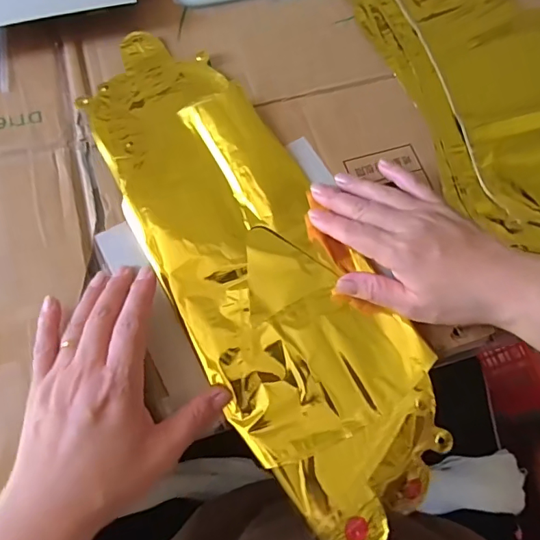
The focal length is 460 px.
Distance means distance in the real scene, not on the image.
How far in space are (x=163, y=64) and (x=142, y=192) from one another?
0.141 metres

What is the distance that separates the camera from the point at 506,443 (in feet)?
2.219

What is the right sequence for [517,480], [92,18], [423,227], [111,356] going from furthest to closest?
1. [517,480]
2. [92,18]
3. [423,227]
4. [111,356]

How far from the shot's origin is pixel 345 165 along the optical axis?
391mm

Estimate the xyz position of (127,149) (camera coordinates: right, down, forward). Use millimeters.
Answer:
(-118, -101, 375)

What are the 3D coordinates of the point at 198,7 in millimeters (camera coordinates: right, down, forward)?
(-74, -269, 448)

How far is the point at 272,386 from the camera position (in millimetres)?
330

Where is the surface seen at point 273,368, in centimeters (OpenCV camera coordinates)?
(0.2, 6.7, 33.2)

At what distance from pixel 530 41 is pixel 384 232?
13.24 inches

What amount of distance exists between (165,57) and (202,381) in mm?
295

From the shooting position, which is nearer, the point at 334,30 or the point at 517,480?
the point at 334,30

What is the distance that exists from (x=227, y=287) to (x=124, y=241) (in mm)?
88

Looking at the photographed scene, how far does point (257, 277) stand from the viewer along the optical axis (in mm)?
350

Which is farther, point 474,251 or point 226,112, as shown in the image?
point 226,112

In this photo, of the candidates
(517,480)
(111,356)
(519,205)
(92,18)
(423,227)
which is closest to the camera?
(111,356)

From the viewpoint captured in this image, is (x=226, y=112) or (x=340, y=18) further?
(x=340, y=18)

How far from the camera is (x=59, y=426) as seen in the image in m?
0.272

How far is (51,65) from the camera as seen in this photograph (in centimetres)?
41.4

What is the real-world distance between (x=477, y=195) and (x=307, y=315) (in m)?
0.181

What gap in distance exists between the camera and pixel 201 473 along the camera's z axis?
0.519 metres

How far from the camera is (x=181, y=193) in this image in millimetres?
366

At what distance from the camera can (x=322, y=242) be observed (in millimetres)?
366

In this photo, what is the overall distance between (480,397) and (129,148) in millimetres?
495
